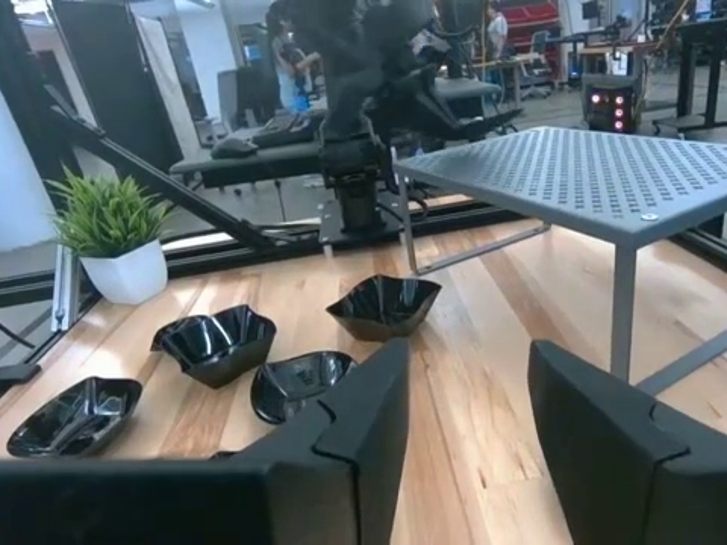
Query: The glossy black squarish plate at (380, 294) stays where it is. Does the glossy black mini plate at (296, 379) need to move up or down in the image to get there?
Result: up
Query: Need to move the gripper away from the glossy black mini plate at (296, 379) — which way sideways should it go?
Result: right
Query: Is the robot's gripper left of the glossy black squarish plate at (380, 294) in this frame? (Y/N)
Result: N
